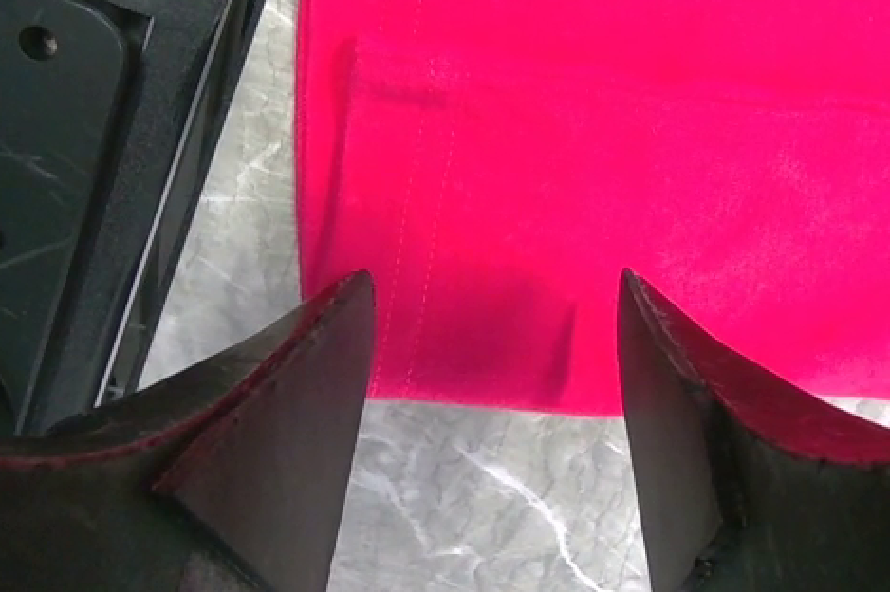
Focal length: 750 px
Input: What's the fingertip-to-target distance if the target is the red fabric at <741, 23>?
[A] 2.2 inches [B] 6.5 inches [C] 3.1 inches [D] 4.5 inches
Output: C
